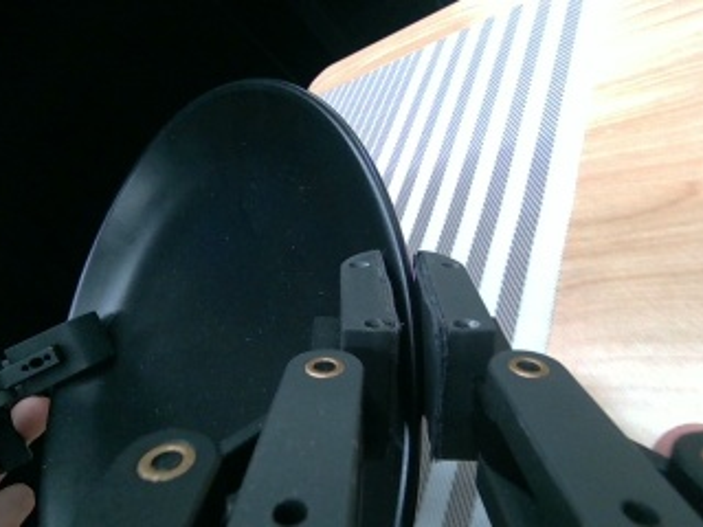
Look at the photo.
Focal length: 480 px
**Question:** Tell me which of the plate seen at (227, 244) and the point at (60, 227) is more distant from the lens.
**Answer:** The point at (60, 227).

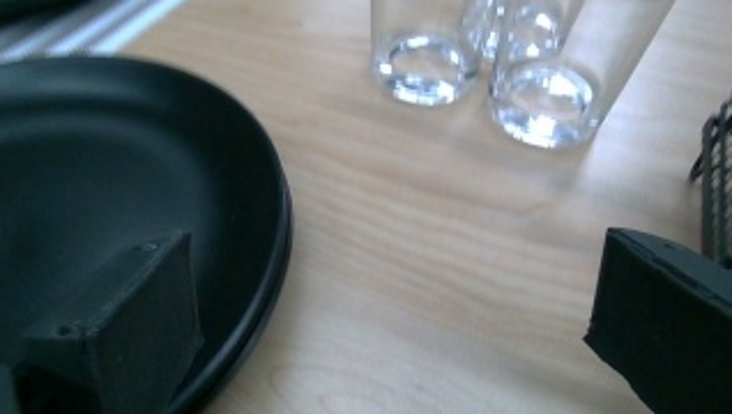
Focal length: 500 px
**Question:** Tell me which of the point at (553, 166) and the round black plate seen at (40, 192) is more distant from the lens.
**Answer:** The point at (553, 166).

